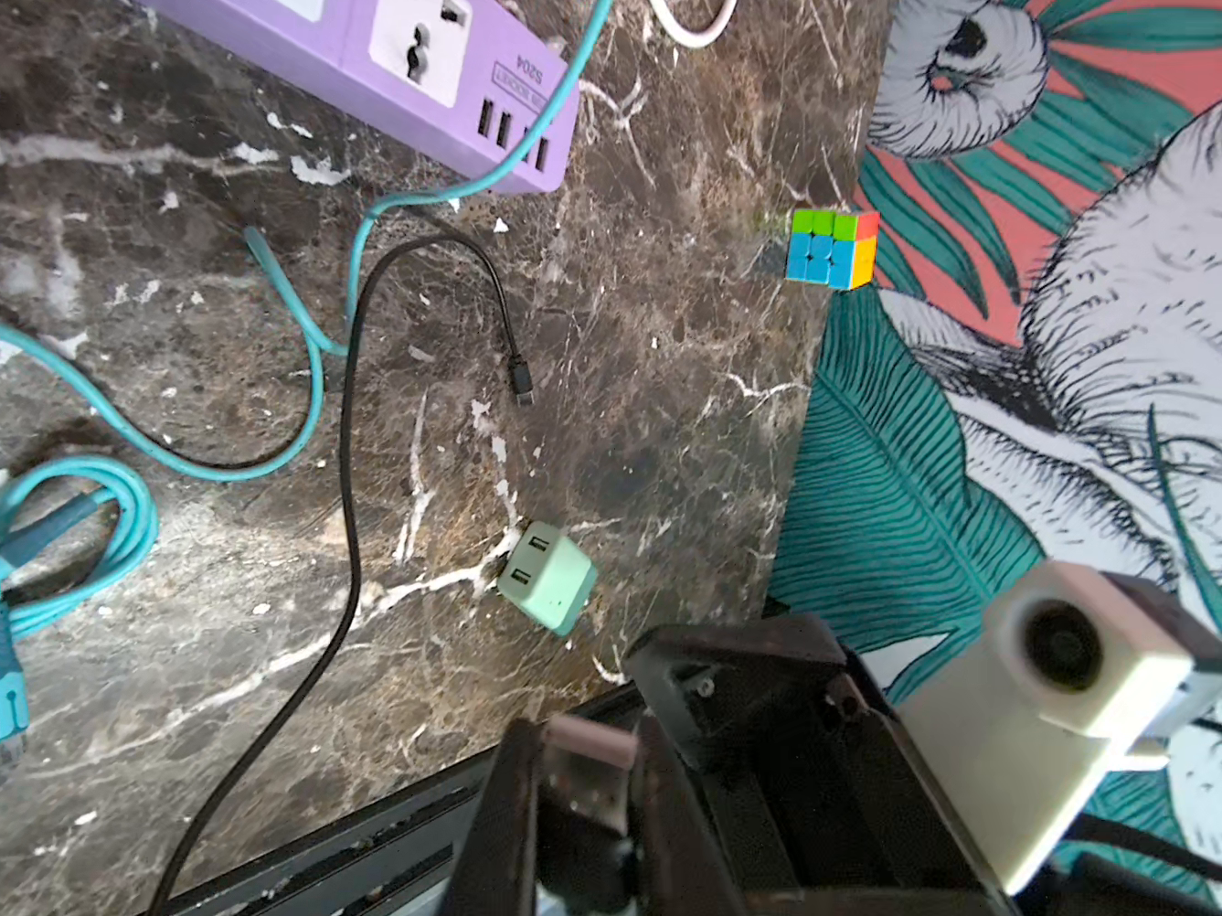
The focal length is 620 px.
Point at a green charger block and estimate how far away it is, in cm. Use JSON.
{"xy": [548, 570], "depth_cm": 31.1}
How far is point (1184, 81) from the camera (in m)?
0.55
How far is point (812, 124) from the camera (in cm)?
51.7
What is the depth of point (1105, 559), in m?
0.55
